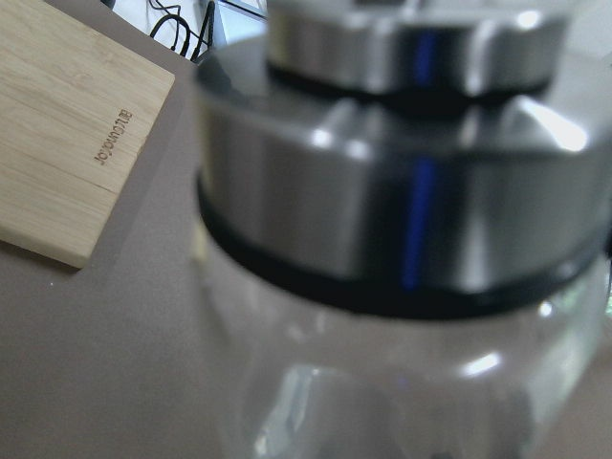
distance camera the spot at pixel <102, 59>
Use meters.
0.416 meters

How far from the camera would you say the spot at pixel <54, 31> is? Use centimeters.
40.1 centimeters

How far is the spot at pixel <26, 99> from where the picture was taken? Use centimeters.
34.9 centimeters

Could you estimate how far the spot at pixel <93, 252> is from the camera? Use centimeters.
33.3 centimeters

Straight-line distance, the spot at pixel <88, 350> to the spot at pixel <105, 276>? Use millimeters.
56 millimeters

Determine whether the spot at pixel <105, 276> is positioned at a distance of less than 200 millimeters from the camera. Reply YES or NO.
NO

